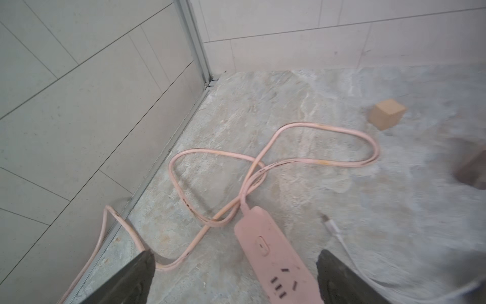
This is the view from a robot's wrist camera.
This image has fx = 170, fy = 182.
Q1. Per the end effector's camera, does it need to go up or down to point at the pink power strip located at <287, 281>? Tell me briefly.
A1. In the picture, down.

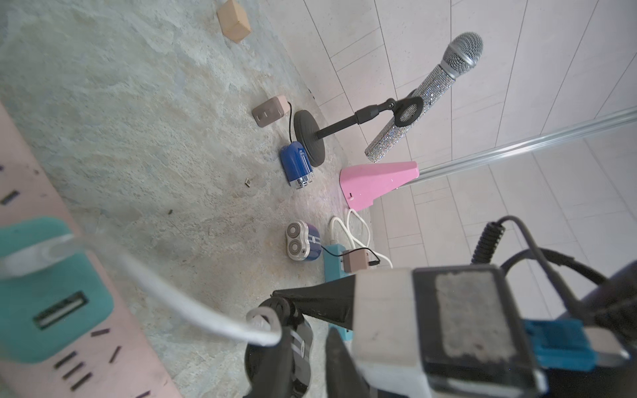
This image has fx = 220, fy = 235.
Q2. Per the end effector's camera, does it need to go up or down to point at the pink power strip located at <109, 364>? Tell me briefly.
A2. In the picture, down.

